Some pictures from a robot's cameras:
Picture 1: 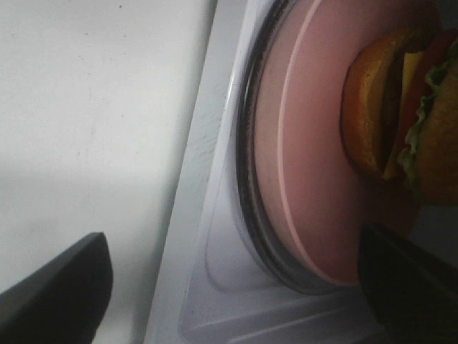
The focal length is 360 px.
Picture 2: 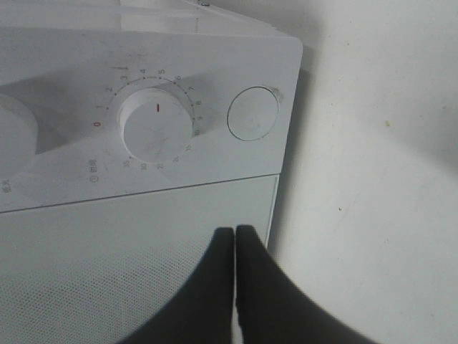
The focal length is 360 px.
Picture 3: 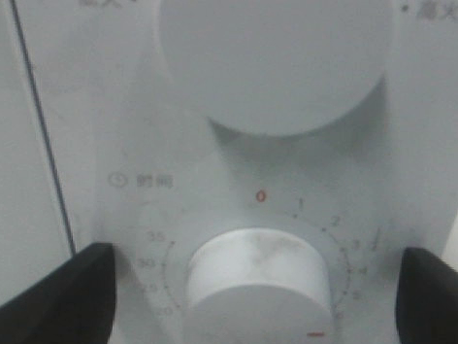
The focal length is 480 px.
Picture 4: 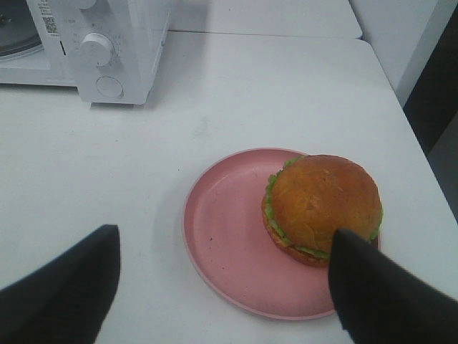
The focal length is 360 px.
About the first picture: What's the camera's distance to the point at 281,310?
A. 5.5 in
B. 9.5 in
B
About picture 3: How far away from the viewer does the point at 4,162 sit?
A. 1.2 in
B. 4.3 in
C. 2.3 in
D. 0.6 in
B
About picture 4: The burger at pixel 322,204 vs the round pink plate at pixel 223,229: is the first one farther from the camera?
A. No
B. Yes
A
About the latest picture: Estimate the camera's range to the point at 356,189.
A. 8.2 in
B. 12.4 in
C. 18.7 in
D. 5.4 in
B
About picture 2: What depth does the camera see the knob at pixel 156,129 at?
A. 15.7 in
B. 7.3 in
B
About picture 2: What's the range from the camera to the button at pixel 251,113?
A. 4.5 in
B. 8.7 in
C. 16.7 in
B
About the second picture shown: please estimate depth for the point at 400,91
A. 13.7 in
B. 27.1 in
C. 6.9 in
C
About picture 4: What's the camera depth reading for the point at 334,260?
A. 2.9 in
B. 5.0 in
B
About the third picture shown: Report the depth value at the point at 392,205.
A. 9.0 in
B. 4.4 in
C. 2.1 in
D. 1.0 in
B
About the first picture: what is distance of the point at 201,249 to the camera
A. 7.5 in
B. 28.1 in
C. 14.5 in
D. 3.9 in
A
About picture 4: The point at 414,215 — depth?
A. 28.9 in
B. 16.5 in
B
